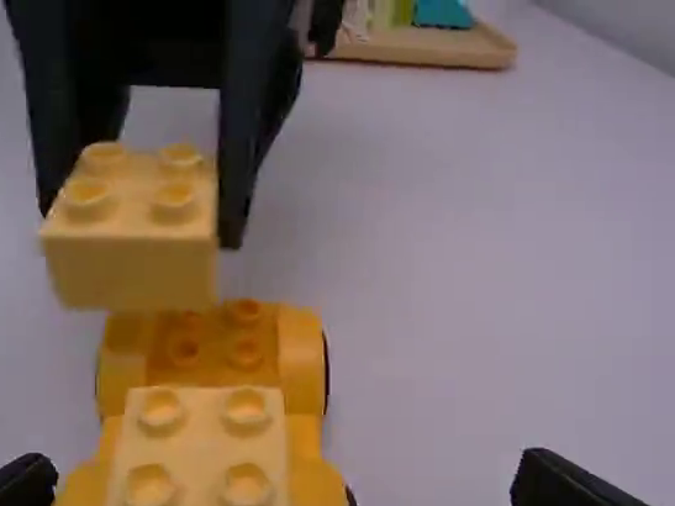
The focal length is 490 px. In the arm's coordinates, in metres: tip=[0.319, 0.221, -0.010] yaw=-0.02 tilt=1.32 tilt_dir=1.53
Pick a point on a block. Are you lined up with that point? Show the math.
Block: pixel (127, 233)
Where the gripper would land if it went straight down: (287, 479)
Gap right in the image ≈ -0.033 m
Gap up in the image ≈ 0.026 m
Image right, in the arm's axes = (cos(yaw), sin(yaw)) = (cos(-0.02), sin(-0.02)) = (1.000, -0.020)
Image up, in the arm's axes = (-sin(yaw), cos(yaw)) = (0.020, 1.000)
Move = gap right · image right + gap up · image up = -0.033 · (1.000, -0.020) + 0.026 · (0.020, 1.000) = (-0.032, 0.027) m
Target = tip + move = (0.319, 0.221) + (-0.032, 0.027) = (0.287, 0.248) m
Length of the move = √((-0.032)² + 0.027²) = 0.042 m
Lined up (within 0.02 m)? 0.042 ≥ 0.02, so no
